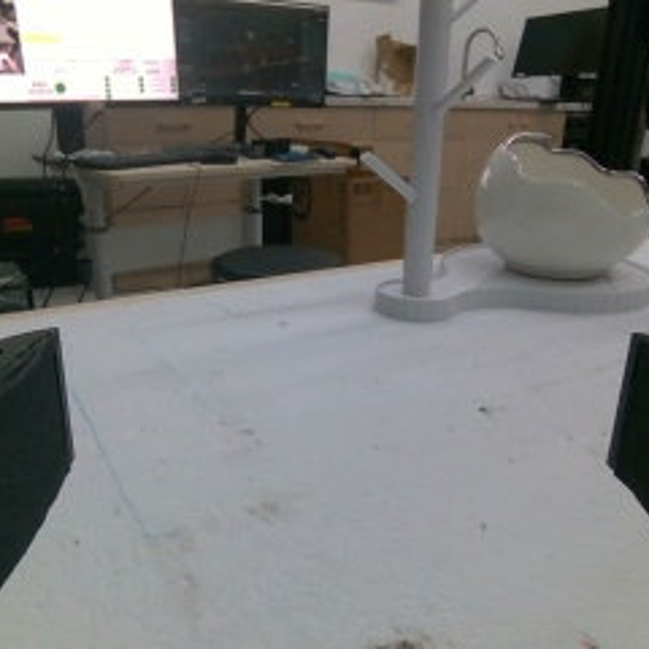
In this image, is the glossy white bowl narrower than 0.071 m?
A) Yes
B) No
B) No
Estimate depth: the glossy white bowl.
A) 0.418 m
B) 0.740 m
A) 0.418 m
